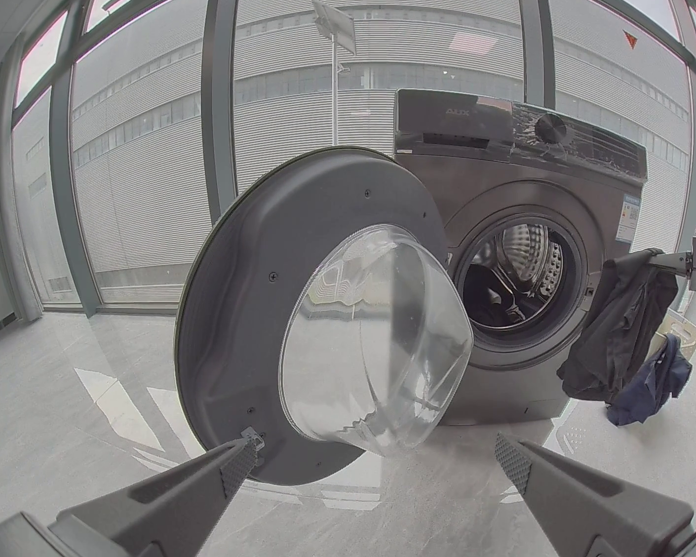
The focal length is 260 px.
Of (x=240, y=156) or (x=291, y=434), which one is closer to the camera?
(x=291, y=434)

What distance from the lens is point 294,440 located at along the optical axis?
0.831ft

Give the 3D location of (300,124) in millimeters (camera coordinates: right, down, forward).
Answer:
(-230, -732, 1132)

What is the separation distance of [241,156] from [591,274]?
147.8 cm

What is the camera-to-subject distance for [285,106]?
3.657 feet

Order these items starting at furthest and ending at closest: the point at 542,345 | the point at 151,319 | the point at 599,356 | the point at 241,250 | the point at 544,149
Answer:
1. the point at 151,319
2. the point at 542,345
3. the point at 544,149
4. the point at 599,356
5. the point at 241,250

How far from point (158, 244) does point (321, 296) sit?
1625mm

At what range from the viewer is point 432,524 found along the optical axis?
399mm

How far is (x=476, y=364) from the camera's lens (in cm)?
56.9

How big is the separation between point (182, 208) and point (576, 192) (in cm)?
164.2

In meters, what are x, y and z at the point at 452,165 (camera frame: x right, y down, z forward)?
(0.186, -0.212, 0.433)

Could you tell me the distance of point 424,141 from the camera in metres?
0.43

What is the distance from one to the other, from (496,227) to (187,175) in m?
1.43

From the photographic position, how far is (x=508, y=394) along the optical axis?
58.3 centimetres

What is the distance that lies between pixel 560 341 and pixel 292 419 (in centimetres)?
66.1

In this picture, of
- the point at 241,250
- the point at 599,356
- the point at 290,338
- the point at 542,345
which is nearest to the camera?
the point at 241,250

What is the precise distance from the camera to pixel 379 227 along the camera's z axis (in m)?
0.29

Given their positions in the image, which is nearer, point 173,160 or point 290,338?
point 290,338

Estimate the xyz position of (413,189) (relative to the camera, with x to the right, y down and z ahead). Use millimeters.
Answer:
(82, -116, 318)

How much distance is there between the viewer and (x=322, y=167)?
0.722 ft

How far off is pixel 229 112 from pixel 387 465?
1.58 meters

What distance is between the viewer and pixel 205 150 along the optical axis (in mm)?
1082

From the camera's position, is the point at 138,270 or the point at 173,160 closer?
the point at 173,160
